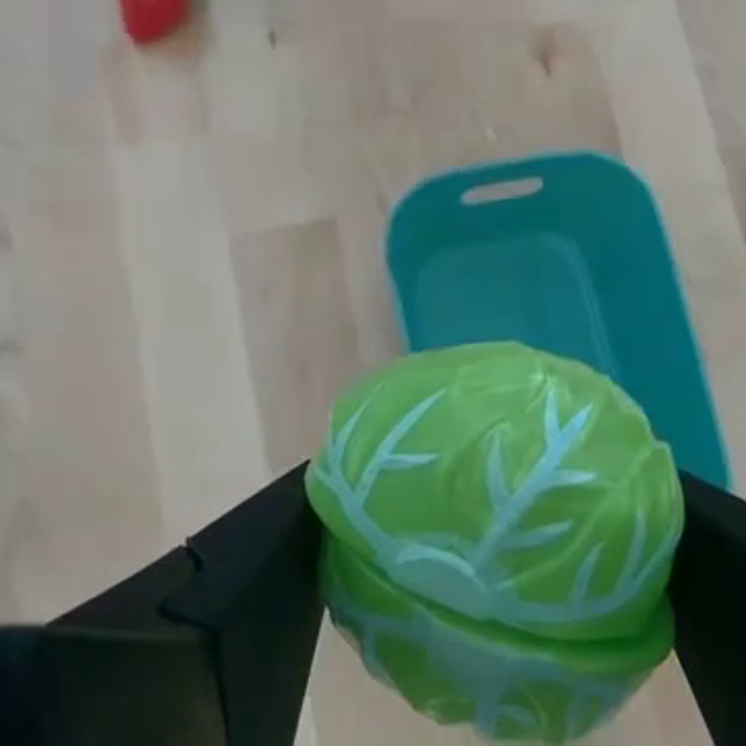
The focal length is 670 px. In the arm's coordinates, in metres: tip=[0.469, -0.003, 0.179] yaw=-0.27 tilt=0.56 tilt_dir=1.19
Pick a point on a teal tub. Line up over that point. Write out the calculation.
Teal tub: pixel (525, 245)
Where the gripper would land: (494, 497)
Error right in the picture ~ 0.043 m
Error up in the picture ~ 0.118 m
Picture right, in the arm's axes = (cos(yaw), sin(yaw)) = (cos(-0.27), sin(-0.27)) = (0.964, -0.267)
Picture up, in the arm's axes = (-sin(yaw), cos(yaw)) = (0.267, 0.964)
Move = error right * picture right + error up * picture up = 0.043 * (0.964, -0.267) + 0.118 * (0.267, 0.964) = (0.073, 0.102) m
Target = tip + move = (0.469, -0.003) + (0.073, 0.102) = (0.542, 0.099) m
Distance to move = sqrt(0.073**2 + 0.102**2) = 0.125 m
Lined up to begin with (within 0.02 m)? 0.125 >= 0.02, so no
